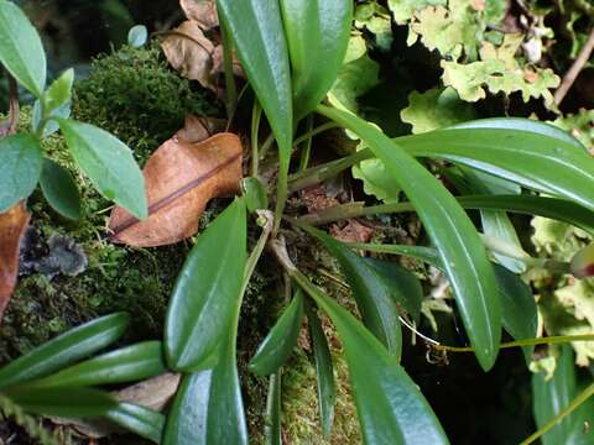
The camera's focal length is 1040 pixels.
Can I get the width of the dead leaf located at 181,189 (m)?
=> Roughly 0.029 meters.
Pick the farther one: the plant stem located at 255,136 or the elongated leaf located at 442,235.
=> The plant stem is deeper.
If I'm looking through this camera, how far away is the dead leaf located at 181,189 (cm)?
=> That's 39.1 centimeters.
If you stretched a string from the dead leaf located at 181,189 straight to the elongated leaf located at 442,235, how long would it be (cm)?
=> I'd say 10.2 centimeters.
